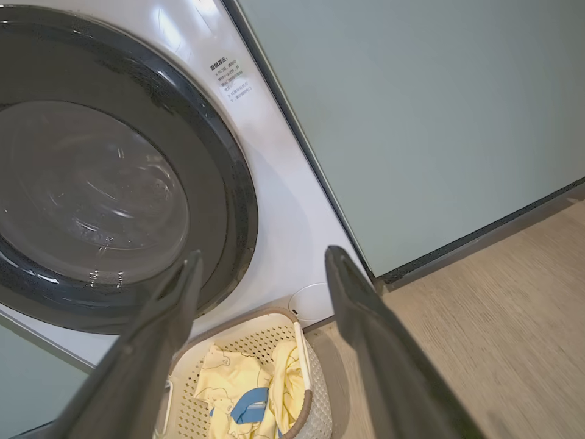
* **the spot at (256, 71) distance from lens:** 13.2 inches
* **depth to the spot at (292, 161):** 16.0 inches
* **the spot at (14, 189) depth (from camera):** 14.7 inches
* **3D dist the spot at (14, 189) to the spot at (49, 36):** 9.3 inches
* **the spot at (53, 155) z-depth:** 14.0 inches
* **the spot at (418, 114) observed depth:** 16.1 inches
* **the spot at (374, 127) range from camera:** 16.0 inches
